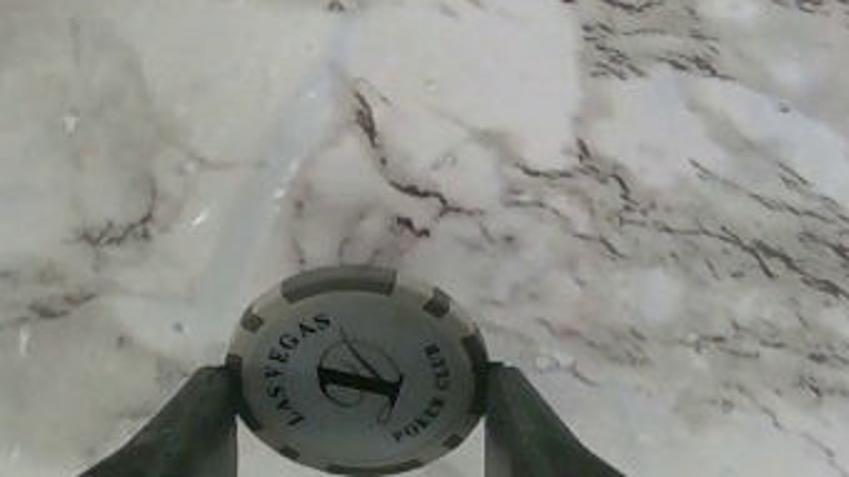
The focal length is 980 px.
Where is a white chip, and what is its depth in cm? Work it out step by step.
Location: (358, 363)
Opposite edges: (235, 372), (485, 372)
Span in pixels = 485 - 235 = 250 px
Physical span ~ 3.7 cm
Depth = focal length * physical span / span in pixels = 980 * 3.7 / 250 = 14.5 cm
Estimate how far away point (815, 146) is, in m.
0.170
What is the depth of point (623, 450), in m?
0.194
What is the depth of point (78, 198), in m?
0.179
